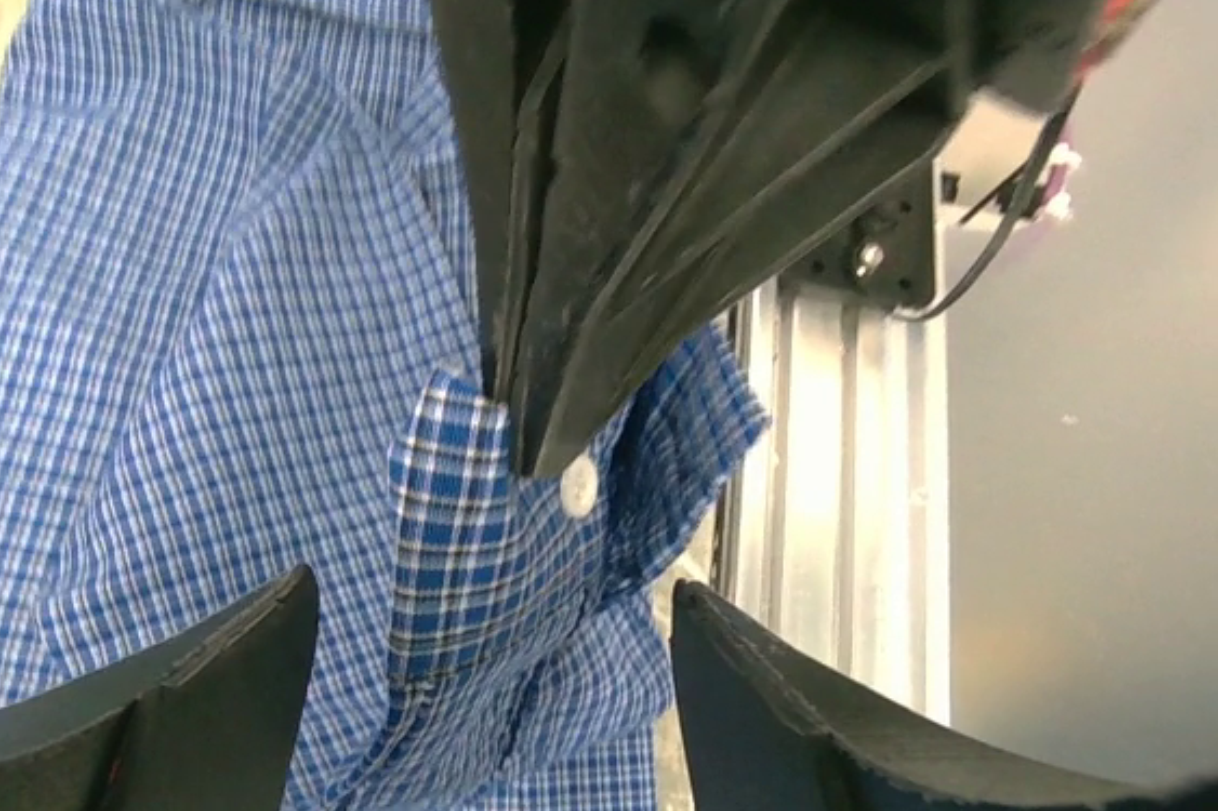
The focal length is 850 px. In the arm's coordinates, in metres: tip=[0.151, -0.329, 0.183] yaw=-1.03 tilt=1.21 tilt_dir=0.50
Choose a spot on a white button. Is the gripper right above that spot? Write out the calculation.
White button: pixel (578, 492)
Going straight down, the gripper lands at: (491, 596)
Gap right in the image: about 0.015 m
Gap up in the image: about 0.020 m
Image right, in the arm's axes = (cos(yaw), sin(yaw)) = (cos(-1.03), sin(-1.03)) = (0.515, -0.857)
Image up, in the arm's axes = (-sin(yaw), cos(yaw)) = (0.857, 0.515)
Move = gap right * image right + gap up * image up = 0.015 * (0.515, -0.857) + 0.020 * (0.857, 0.515) = (0.025, -0.003) m
Target = tip + move = (0.151, -0.329) + (0.025, -0.003) = (0.176, -0.332) m
Length of the move = sqrt(0.025^2 + (-0.003)^2) = 0.025 m
Lined up (within 0.02 m)? 0.025 >= 0.02, so no
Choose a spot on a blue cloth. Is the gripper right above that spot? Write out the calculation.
Blue cloth: pixel (204, 373)
Going straight down, the gripper lands at: (491, 596)
Gap right in the image: about -0.092 m
Gap up in the image: about 0.099 m
Image right, in the arm's axes = (cos(yaw), sin(yaw)) = (cos(-1.03), sin(-1.03)) = (0.515, -0.857)
Image up, in the arm's axes = (-sin(yaw), cos(yaw)) = (0.857, 0.515)
Move = gap right * image right + gap up * image up = -0.092 * (0.515, -0.857) + 0.099 * (0.857, 0.515) = (0.037, 0.130) m
Target = tip + move = (0.151, -0.329) + (0.037, 0.130) = (0.188, -0.199) m
Length of the move = sqrt(0.037^2 + 0.130^2) = 0.135 m
Lined up (within 0.02 m)? 0.135 >= 0.02, so no
